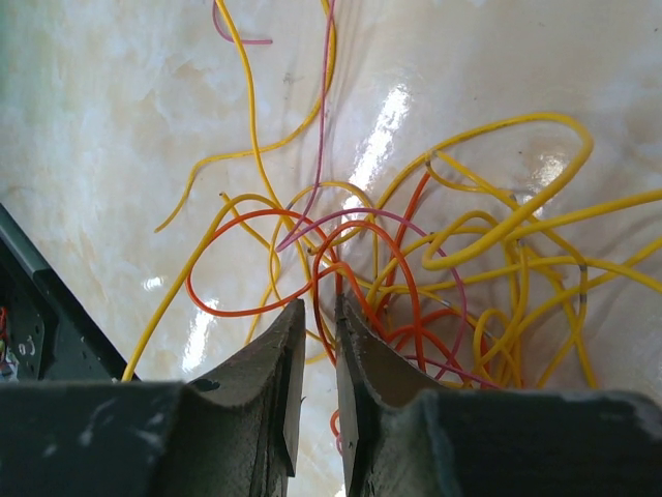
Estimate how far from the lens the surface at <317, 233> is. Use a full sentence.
In this image, the depth of the surface at <317, 233> is roughly 6.1 in.
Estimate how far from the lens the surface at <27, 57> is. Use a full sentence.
In this image, the depth of the surface at <27, 57> is roughly 10.8 in.
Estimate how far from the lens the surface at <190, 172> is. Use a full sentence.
In this image, the depth of the surface at <190, 172> is roughly 7.6 in.
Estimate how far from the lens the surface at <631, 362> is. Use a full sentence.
In this image, the depth of the surface at <631, 362> is roughly 4.1 in.
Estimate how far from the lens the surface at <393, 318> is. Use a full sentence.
In this image, the depth of the surface at <393, 318> is roughly 5.6 in.
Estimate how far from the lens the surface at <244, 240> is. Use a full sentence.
In this image, the depth of the surface at <244, 240> is roughly 7.0 in.
